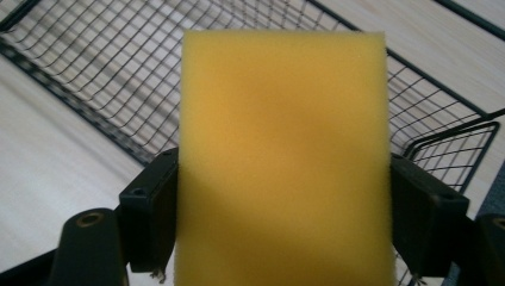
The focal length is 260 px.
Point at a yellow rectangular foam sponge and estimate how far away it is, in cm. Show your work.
Pixel: (285, 211)
Opposite edges: (180, 158), (388, 158)
Size in the image = 388 − 180 = 208 px
Actual size ≈ 6.5 cm
Depth = focal length × actual size / size in the image = 260 × 6.5 / 208 = 8.1 cm
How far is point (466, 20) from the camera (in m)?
0.248
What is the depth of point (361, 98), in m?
0.081
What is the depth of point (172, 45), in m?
0.242
